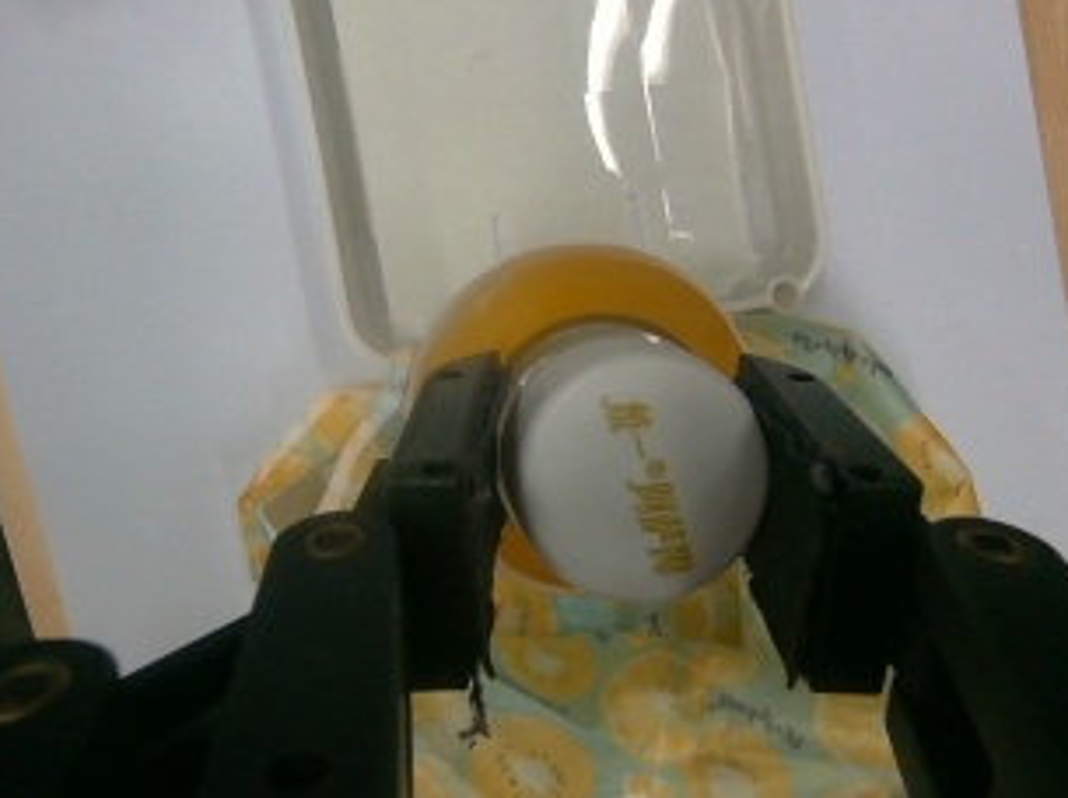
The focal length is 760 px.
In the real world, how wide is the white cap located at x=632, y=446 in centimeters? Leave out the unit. 3.2
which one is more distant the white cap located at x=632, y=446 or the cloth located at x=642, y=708 cloth
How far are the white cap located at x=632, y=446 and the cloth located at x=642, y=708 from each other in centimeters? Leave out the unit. 23.1
